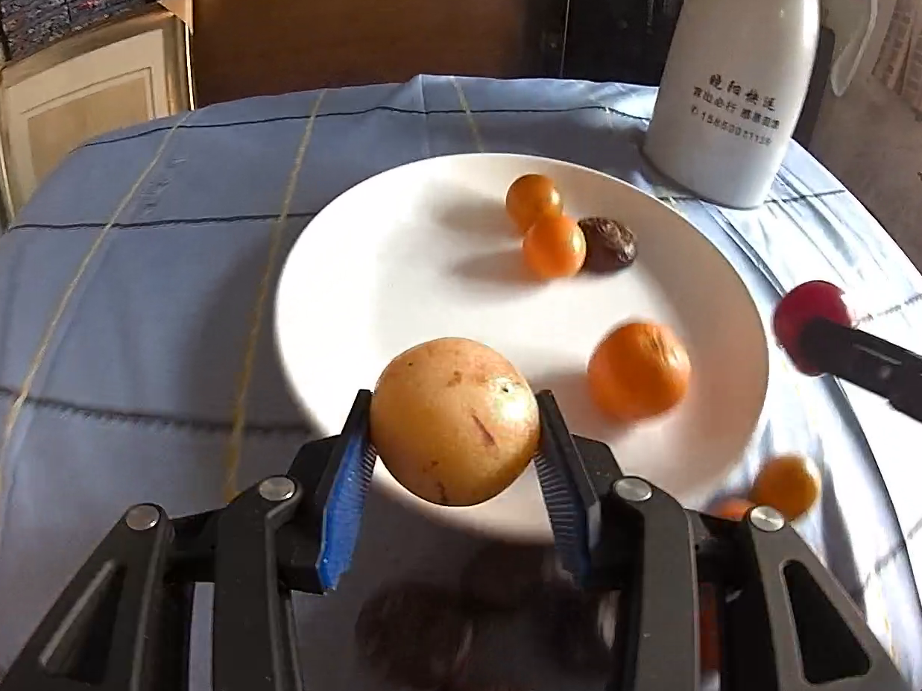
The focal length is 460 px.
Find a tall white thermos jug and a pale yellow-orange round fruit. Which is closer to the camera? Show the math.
Tall white thermos jug: pixel (747, 30), depth ≈ 26.7 cm
Pale yellow-orange round fruit: pixel (453, 413), depth ≈ 9.7 cm
Depths: 9.7 < 26.7
Answer: pale yellow-orange round fruit
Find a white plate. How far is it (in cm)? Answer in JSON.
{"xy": [416, 255], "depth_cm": 27.2}
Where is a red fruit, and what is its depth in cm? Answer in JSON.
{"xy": [818, 299], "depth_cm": 13.7}
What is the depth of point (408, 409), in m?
0.099
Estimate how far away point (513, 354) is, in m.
0.227
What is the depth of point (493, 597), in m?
0.123
